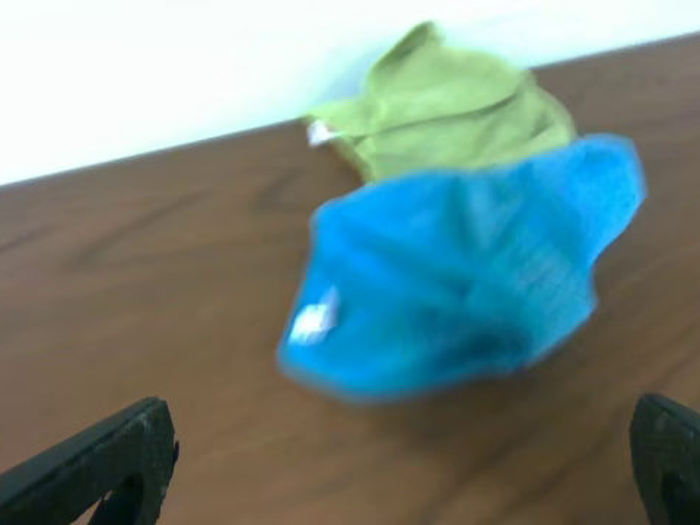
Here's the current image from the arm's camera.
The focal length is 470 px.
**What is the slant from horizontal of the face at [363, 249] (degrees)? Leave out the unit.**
40

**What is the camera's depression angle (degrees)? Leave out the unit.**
53

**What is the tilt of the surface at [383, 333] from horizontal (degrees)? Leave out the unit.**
13

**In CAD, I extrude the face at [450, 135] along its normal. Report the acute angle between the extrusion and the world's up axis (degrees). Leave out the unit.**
30

